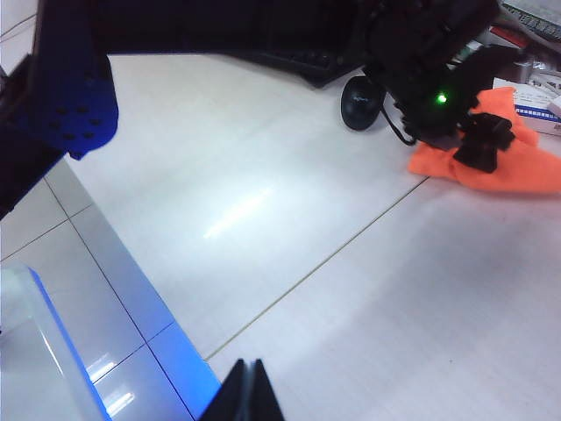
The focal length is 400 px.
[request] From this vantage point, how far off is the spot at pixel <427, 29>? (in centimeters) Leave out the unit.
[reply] 34.9
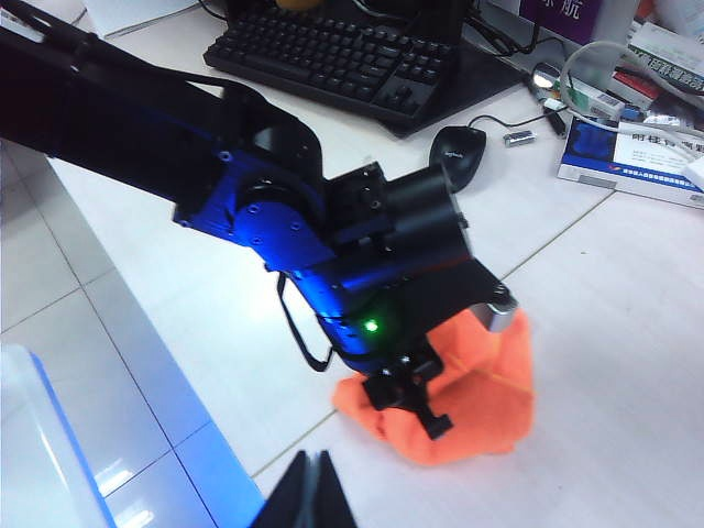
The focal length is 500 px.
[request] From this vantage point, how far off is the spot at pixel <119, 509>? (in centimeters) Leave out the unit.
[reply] 115.9
